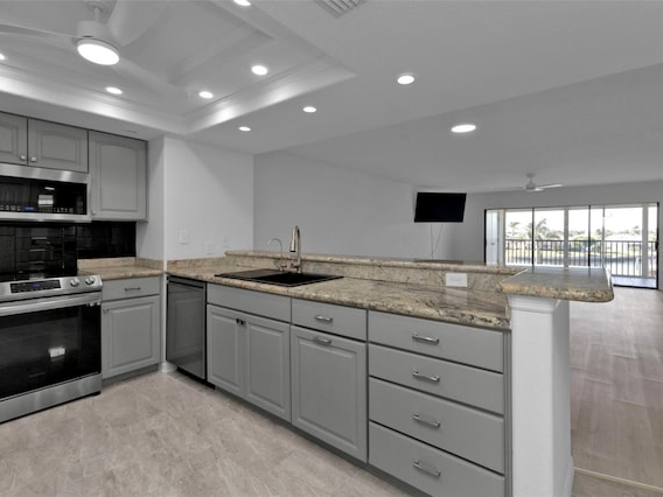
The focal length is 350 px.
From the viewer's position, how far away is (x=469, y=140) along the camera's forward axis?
4.24 metres

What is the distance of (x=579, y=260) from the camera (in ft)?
29.2

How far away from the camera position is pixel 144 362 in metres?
2.96

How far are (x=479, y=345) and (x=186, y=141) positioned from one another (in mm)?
3029

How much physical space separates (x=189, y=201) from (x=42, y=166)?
1.10 m

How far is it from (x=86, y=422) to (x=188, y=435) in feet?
2.37

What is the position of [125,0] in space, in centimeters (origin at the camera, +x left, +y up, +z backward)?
(74, 89, -126)

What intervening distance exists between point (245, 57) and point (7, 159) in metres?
1.91

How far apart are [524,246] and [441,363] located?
9.48m

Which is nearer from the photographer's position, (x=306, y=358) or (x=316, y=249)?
(x=306, y=358)

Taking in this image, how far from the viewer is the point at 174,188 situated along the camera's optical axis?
3196 millimetres

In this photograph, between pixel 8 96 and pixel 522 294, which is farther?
pixel 8 96

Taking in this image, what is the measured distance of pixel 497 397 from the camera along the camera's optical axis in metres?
1.40

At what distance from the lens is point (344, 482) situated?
69.0 inches

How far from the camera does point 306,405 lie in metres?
2.03

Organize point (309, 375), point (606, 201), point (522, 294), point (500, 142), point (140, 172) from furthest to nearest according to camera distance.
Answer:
point (606, 201) > point (500, 142) > point (140, 172) > point (309, 375) > point (522, 294)

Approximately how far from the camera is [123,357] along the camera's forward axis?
9.24 ft

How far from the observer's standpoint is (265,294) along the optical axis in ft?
7.36

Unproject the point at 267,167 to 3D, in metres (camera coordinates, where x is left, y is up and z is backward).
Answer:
(0.83, 1.06, -4.59)

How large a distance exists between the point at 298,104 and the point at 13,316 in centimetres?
232

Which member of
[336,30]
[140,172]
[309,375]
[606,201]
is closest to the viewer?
[336,30]

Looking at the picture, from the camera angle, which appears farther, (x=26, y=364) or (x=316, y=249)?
(x=316, y=249)

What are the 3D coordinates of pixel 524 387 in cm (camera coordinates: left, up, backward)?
(-72, -52, -134)
